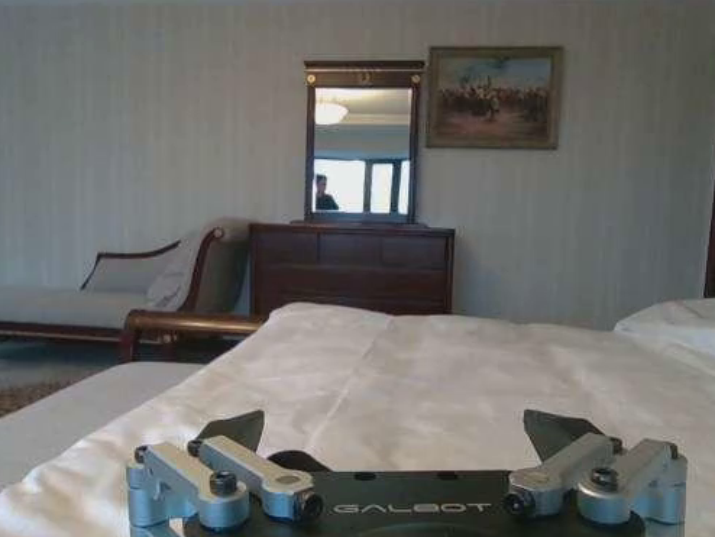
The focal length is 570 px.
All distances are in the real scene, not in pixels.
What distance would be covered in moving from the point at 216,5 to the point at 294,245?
1673 millimetres

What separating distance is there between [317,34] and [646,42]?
196.8 cm

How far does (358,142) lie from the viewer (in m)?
3.582

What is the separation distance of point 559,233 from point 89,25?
129.15 inches

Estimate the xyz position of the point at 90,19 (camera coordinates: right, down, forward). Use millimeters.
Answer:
(-1721, -1604, 3746)

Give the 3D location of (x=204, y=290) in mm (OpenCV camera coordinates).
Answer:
(-828, 120, 3116)

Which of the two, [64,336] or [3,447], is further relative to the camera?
[64,336]

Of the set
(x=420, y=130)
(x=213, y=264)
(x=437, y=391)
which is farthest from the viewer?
(x=420, y=130)

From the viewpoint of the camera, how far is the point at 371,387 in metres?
0.892

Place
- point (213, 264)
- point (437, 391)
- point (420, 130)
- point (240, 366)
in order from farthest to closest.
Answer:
point (420, 130)
point (213, 264)
point (240, 366)
point (437, 391)

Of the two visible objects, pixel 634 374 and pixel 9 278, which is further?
pixel 9 278

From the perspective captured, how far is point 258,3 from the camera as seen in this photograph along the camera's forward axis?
11.883 feet

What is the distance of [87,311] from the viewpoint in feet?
10.218

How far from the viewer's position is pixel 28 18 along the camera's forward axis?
3.792 metres

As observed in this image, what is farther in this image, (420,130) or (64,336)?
(420,130)

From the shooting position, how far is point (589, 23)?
11.217 ft

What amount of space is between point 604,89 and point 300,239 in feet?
6.652

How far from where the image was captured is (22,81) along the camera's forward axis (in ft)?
12.567

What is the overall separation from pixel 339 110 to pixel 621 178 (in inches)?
69.62

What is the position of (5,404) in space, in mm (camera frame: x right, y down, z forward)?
(-1613, 624, 2593)

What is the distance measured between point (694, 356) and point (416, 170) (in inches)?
100.02

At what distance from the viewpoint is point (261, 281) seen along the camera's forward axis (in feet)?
10.692

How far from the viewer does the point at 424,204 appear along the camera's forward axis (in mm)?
3594
